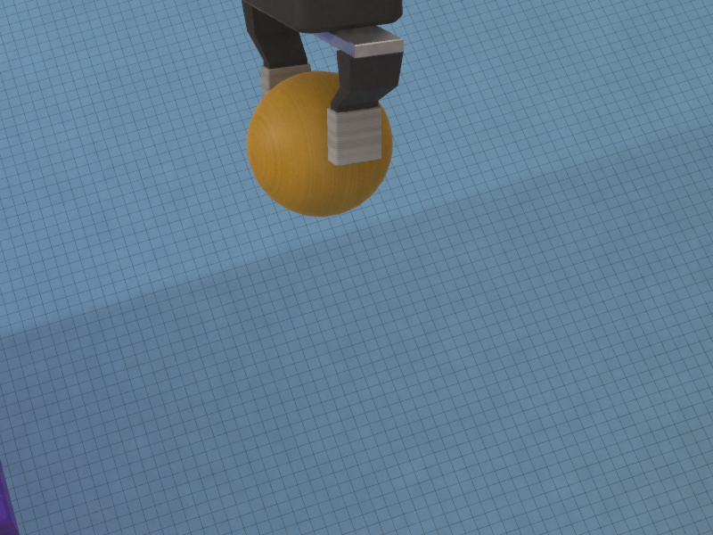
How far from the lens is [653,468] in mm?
1607

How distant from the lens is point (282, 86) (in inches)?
29.43

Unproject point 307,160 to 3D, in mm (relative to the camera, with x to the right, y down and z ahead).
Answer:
(-22, -49, 730)

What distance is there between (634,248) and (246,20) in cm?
100.9

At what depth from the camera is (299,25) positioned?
2.279 feet

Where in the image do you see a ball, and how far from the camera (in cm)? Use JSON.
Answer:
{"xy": [303, 150], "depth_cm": 72.9}

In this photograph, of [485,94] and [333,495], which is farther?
[485,94]

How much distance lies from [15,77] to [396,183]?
0.457 m

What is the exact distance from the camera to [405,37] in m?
1.861

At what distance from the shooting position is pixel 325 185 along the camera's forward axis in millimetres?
736

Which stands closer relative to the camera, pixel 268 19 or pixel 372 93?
pixel 372 93

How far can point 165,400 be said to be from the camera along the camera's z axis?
5.387ft

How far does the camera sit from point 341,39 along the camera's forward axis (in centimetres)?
68.9

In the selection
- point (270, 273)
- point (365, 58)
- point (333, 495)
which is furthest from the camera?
point (270, 273)

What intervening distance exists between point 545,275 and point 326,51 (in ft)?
1.240

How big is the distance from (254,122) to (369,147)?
0.200ft

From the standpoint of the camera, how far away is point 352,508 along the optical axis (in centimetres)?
158.7

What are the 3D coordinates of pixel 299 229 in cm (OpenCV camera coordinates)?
(-6.2, -4.1, 173.8)
